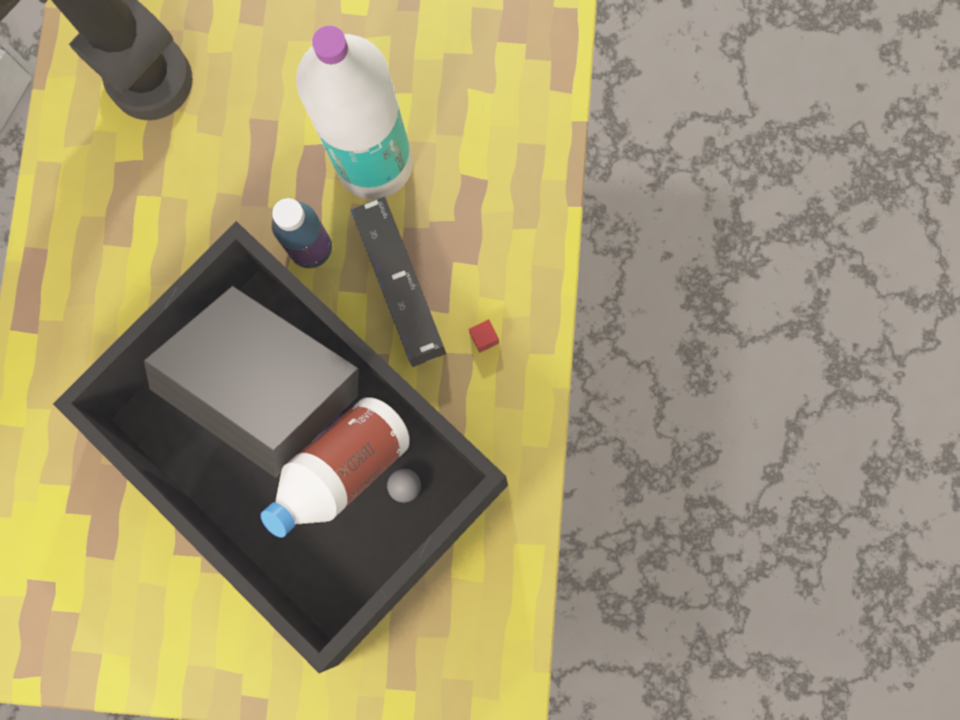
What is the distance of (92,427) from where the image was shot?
120.7cm

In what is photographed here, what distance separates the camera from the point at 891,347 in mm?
2083

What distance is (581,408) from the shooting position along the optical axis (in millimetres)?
2087

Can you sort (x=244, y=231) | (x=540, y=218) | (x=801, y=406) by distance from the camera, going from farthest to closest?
(x=801, y=406) → (x=540, y=218) → (x=244, y=231)

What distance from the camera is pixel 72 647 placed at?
128.7cm

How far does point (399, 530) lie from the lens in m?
1.29

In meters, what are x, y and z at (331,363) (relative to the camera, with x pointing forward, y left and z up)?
(1.184, 0.145, -0.003)

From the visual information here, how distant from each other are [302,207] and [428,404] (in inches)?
9.77

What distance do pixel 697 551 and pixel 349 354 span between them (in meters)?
0.93

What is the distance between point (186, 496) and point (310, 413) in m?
0.24

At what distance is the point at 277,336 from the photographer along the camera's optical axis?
3.928 ft

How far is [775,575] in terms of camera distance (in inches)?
79.60

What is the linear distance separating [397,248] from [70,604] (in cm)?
51.8

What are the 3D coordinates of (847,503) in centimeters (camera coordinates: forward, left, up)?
(203.8, -61.9, -24.2)

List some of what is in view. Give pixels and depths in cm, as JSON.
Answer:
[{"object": "block", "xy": [484, 335], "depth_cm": 130.4}, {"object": "ball", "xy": [404, 485], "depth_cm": 126.5}]

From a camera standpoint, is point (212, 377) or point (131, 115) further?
point (131, 115)

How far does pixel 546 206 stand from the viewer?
53.26 inches

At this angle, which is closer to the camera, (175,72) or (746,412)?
(175,72)
